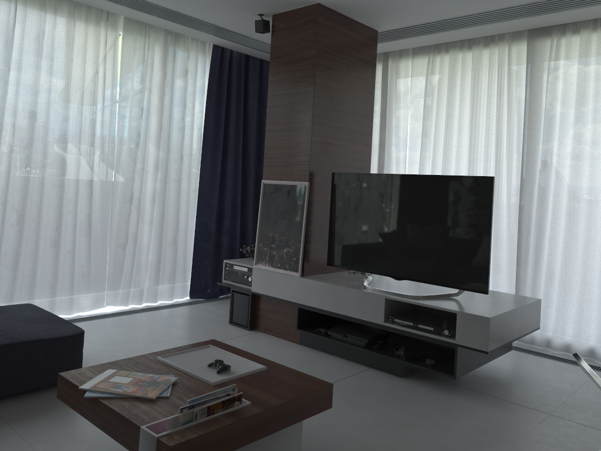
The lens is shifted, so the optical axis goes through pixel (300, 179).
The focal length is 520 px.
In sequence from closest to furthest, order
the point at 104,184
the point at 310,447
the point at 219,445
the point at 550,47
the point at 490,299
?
the point at 219,445
the point at 310,447
the point at 490,299
the point at 550,47
the point at 104,184

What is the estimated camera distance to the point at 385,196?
3.58 m

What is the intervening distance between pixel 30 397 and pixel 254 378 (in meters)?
1.32

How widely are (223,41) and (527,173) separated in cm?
303

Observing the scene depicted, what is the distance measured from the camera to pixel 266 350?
3.65 m

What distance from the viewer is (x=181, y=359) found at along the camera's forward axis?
7.74 feet

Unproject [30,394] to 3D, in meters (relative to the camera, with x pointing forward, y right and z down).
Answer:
(2.70, -1.41, 1.12)

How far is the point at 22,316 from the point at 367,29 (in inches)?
129

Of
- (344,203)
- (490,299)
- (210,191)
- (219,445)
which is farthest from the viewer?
(210,191)

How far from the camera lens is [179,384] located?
2.07 meters

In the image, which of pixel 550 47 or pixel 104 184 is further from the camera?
pixel 104 184

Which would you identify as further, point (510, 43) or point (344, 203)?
point (510, 43)

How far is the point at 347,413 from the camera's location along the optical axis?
269 cm

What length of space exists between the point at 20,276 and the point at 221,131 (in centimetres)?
225

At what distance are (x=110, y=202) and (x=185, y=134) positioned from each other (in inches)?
40.3

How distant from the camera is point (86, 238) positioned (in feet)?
14.2

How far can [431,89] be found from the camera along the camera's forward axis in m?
4.86

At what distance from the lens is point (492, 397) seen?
3.02 m

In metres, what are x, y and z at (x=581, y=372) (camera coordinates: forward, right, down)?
(3.57, 1.93, 1.33)

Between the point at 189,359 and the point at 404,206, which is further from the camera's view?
the point at 404,206

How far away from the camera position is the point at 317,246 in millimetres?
3951

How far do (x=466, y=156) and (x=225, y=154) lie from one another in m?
2.40

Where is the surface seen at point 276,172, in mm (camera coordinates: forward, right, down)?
(4097, -192, -50)
